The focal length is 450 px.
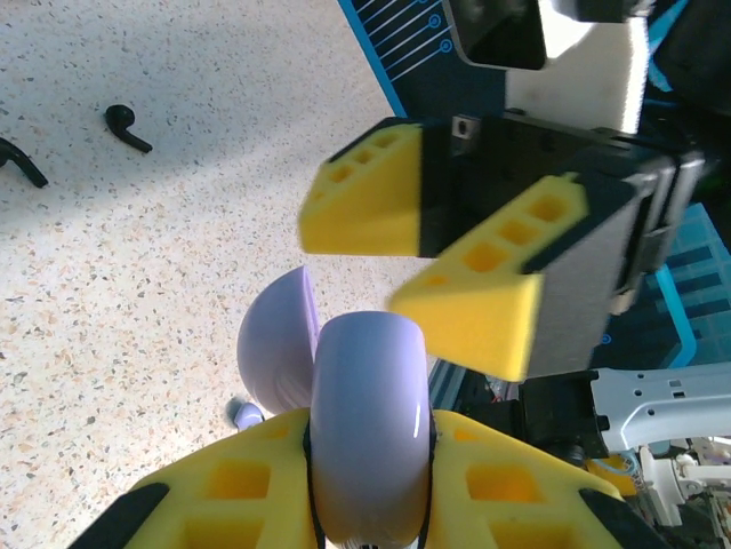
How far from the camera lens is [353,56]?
23.02 inches

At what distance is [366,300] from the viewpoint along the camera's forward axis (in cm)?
43.3

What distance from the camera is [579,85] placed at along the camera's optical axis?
0.15 metres

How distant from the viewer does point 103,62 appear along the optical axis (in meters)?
0.28

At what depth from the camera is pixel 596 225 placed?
109 mm

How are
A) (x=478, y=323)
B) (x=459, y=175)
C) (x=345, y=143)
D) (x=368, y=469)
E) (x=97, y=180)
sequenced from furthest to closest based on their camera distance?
(x=345, y=143)
(x=97, y=180)
(x=459, y=175)
(x=478, y=323)
(x=368, y=469)

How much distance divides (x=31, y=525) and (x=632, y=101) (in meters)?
0.28

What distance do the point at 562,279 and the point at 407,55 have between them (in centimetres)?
64.3

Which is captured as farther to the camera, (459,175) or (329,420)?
(459,175)

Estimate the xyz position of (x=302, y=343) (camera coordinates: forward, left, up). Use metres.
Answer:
(0.106, 0.015, -0.017)

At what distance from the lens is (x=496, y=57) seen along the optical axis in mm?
150

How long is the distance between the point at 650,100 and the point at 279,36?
37.7 centimetres

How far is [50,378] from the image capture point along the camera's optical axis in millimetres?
205

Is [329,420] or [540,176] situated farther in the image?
[540,176]

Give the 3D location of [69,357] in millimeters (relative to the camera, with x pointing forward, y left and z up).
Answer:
(214, 144, -41)

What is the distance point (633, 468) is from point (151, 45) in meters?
0.94

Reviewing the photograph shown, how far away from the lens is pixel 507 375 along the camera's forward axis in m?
0.12
